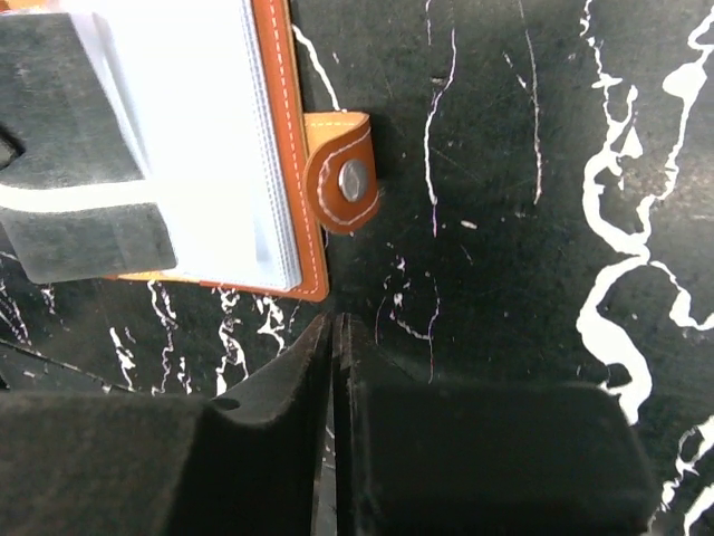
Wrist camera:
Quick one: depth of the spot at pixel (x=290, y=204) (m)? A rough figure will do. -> 0.14
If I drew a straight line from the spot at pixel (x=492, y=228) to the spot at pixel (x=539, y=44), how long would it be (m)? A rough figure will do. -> 0.05
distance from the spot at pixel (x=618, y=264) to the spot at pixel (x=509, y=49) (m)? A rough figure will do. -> 0.06
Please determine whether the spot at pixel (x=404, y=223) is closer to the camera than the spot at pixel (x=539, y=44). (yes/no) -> No
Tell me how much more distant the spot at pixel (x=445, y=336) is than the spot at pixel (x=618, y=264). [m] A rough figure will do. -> 0.03
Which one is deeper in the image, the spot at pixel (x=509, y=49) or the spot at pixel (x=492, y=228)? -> spot at pixel (x=492, y=228)
